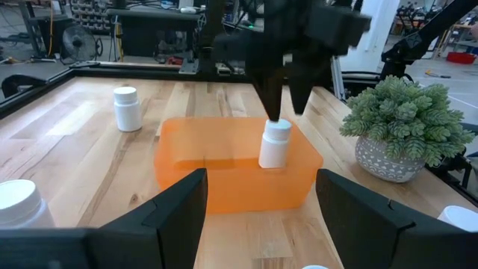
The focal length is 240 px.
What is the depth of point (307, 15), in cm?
22.3
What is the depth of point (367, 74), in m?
0.83
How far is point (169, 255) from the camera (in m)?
0.06
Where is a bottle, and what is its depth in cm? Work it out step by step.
Location: (127, 101)
Edge pixels: (124, 86), (130, 131)
Apparent size = sqrt((130 - 124)^2 + (131 - 86)^2) = 45 px
Real size: about 7.8 cm
Depth = focal length * real size / apparent size = 240 * 7.8 / 45 = 41.6 cm
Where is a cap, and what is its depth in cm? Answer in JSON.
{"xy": [20, 198], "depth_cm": 19.3}
